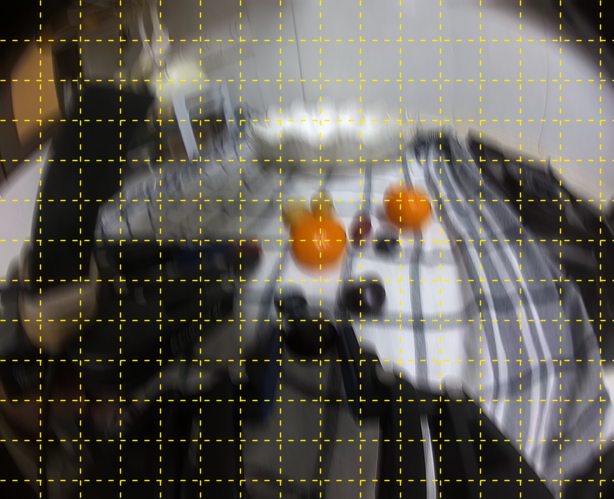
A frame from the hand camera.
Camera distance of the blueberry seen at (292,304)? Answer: Approximately 0.15 m.
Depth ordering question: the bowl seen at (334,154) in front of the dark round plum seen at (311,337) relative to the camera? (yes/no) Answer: No.
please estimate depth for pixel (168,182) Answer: Approximately 0.37 m.
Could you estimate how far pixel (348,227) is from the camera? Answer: Approximately 0.22 m.
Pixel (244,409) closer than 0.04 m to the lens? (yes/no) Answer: No.
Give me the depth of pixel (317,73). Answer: Approximately 0.39 m.
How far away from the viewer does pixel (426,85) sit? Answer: Approximately 0.34 m.
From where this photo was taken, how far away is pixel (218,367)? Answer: Approximately 0.14 m.
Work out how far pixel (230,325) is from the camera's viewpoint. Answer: Approximately 0.16 m.
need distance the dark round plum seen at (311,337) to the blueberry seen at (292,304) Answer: Approximately 0.05 m.
